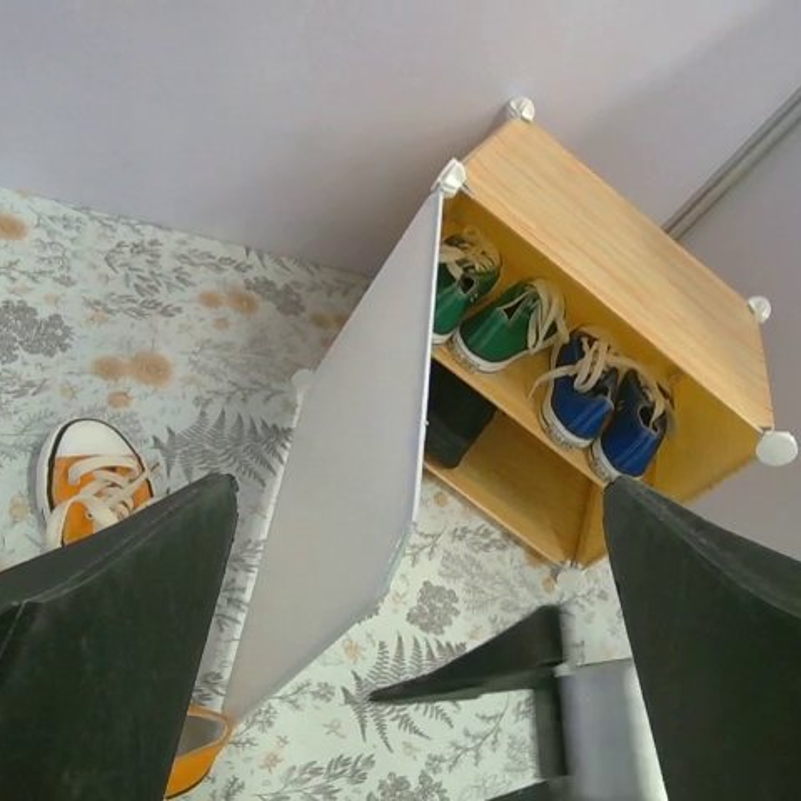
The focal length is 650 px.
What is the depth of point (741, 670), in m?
0.09
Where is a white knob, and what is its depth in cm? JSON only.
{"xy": [775, 449], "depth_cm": 61.1}
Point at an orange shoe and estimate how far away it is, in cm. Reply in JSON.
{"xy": [92, 479], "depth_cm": 52.1}
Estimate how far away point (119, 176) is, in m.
0.74
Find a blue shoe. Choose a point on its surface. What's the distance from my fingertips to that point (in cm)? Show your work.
Where the fingertips would meet: pixel (416, 491), depth ≈ 14.9 cm
Blue shoe: pixel (641, 421), depth ≈ 73.1 cm
Ahead = object depth - fingertip depth = 73.1 - 14.9 = 58.2 cm
Right of the fingertips ≈ 23.9 cm
Down from the fingertips ≈ -0.6 cm
Total distance = sqrt(ahead^2 + right^2 + down^2) = sqrt(58.2^2 + 23.9^2 + (-0.6)^2) = 62.9 cm
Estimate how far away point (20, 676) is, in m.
0.07
